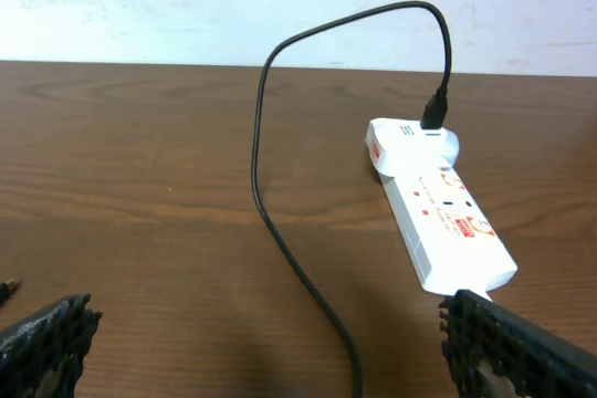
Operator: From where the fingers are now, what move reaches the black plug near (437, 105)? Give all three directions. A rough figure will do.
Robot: That's 145 mm to the right, 17 mm up and 231 mm forward.
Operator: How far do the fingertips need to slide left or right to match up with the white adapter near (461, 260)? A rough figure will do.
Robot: For the white adapter: 131 mm to the right.
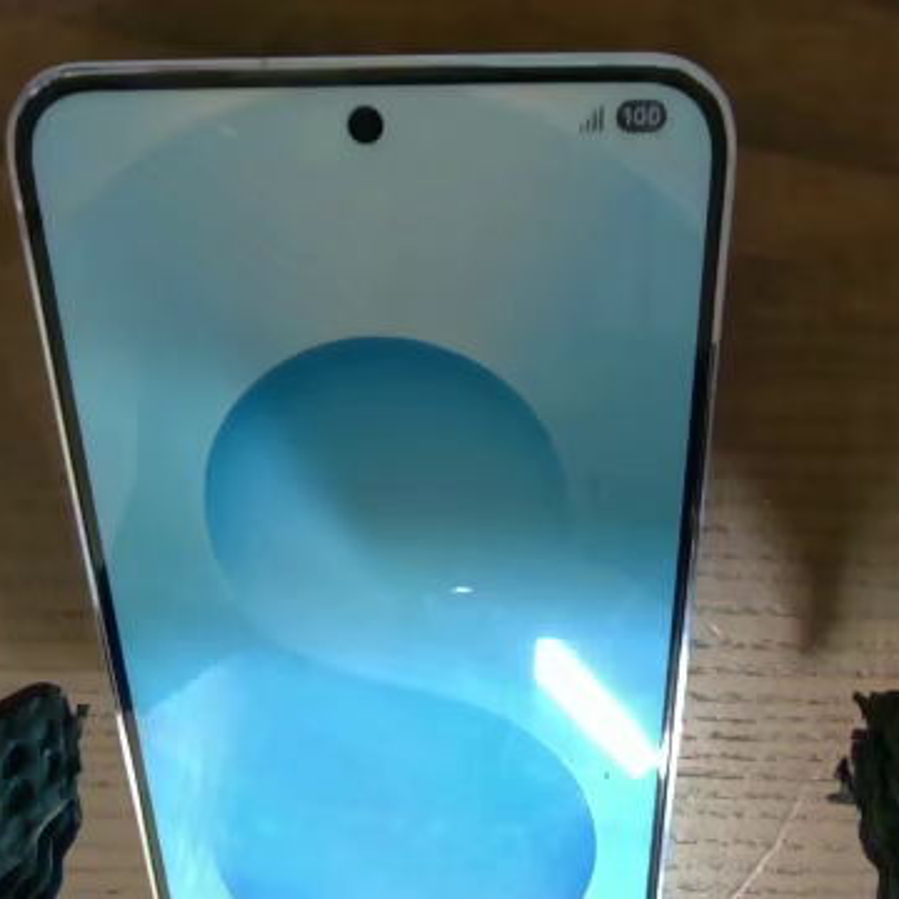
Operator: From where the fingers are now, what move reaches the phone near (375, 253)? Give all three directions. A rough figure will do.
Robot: That's 8 mm to the left, 54 mm up and 10 mm forward.
